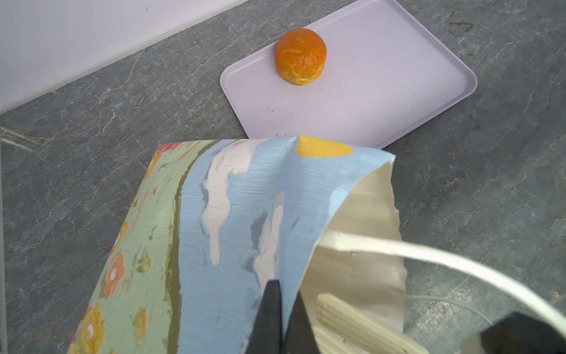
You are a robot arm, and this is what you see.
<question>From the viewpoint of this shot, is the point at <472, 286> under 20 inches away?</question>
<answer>Yes.</answer>
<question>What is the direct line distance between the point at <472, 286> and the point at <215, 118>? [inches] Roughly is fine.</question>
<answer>17 inches.</answer>
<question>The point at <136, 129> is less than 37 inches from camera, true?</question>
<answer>Yes.</answer>
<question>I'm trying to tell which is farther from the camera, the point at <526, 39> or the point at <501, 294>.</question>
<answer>The point at <526, 39>.</answer>
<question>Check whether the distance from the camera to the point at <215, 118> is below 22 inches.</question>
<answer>Yes.</answer>
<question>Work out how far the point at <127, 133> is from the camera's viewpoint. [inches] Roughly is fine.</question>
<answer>16 inches.</answer>
